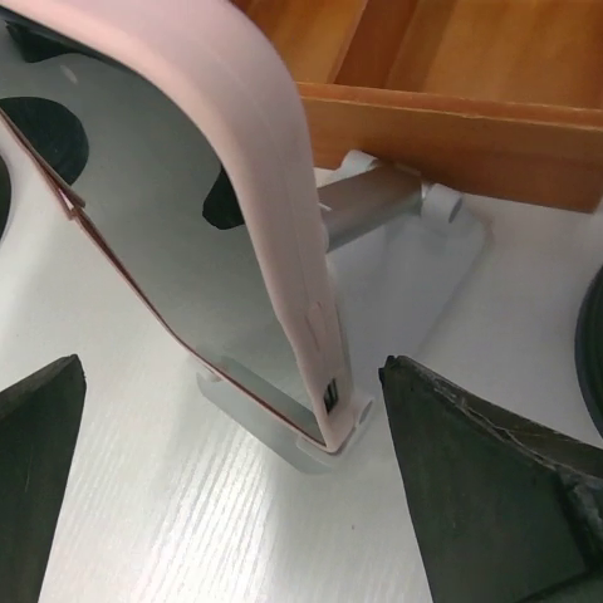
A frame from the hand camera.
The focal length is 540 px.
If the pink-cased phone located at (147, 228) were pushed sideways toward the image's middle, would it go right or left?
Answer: Right.
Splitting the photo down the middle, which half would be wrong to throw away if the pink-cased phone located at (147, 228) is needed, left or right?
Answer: Left.
